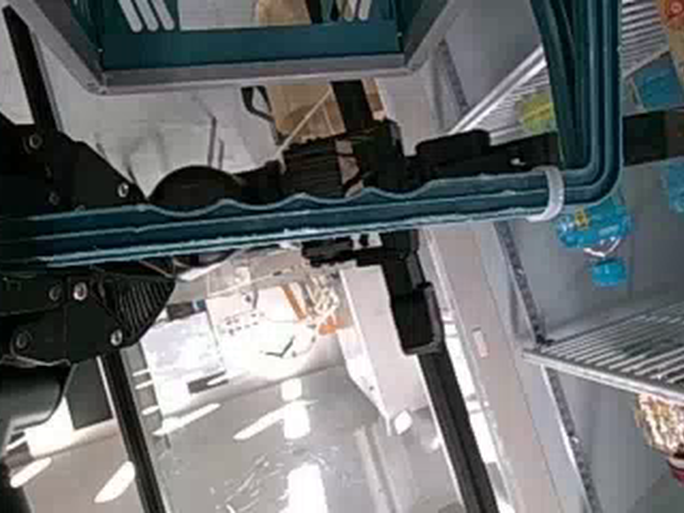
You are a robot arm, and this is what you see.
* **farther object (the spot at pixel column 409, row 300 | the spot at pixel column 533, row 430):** the spot at pixel column 533, row 430
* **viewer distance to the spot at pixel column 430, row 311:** 34.9 centimeters
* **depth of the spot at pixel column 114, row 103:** 73.6 centimeters
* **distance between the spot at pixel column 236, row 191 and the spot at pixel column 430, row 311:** 17.0 centimeters
